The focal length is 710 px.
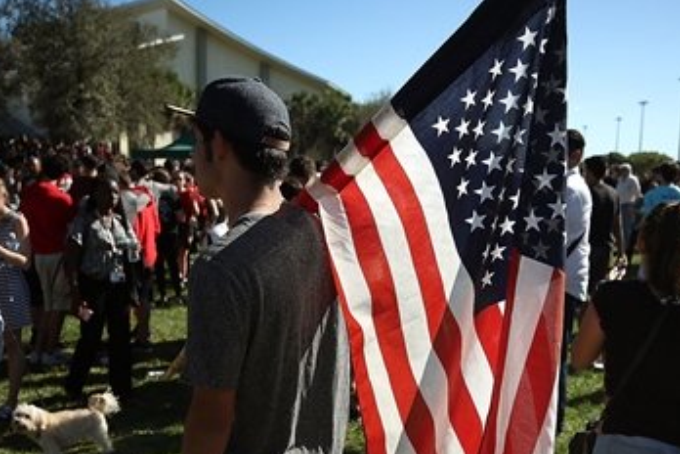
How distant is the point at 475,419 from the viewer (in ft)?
7.03

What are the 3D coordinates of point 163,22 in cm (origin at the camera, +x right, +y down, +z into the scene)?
(-1209, -1391, 5051)

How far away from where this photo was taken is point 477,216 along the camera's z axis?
2.15 m

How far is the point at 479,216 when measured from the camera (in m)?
2.15

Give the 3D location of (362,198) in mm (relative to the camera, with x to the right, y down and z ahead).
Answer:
(67, -78, 2042)

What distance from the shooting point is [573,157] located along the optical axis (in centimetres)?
648

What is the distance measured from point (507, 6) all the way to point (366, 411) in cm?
125

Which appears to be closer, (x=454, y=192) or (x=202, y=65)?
(x=454, y=192)

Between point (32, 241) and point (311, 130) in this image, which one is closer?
point (32, 241)

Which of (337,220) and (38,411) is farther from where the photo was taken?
(38,411)

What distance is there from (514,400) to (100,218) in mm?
5687

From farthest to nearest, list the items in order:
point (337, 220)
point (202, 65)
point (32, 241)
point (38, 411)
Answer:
point (202, 65), point (32, 241), point (38, 411), point (337, 220)

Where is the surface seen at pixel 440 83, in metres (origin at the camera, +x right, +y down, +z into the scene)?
(0.30, -0.42, 2.12)

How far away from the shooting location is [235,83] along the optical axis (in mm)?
2052

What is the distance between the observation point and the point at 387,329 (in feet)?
6.65

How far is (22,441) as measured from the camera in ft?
19.8

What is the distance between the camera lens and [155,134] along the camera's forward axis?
40697 millimetres

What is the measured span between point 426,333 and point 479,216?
1.29 ft

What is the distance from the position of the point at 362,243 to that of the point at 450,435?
659 millimetres

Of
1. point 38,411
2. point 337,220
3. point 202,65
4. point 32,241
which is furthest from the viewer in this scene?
point 202,65

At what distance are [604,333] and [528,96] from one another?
114 cm

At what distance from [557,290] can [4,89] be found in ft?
120

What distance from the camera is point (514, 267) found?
2160 millimetres
